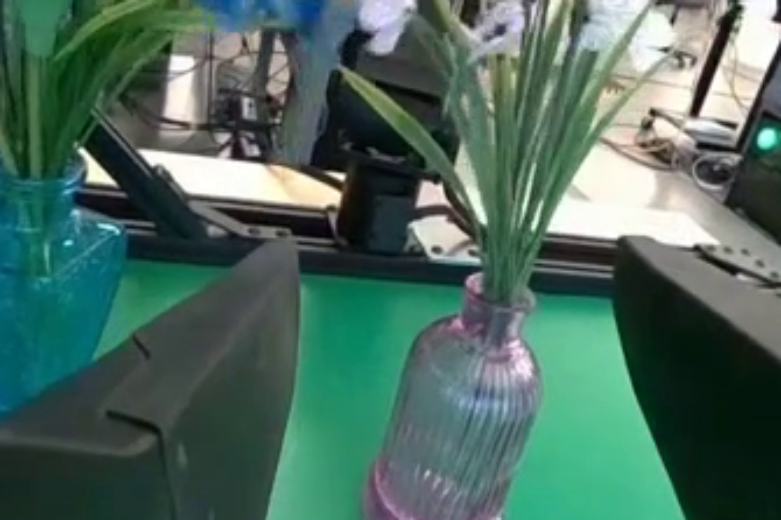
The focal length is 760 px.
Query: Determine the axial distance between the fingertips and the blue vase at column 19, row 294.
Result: about 185 mm
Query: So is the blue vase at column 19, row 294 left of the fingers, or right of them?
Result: left
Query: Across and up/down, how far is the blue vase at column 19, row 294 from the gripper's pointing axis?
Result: left: 163 mm / down: 116 mm
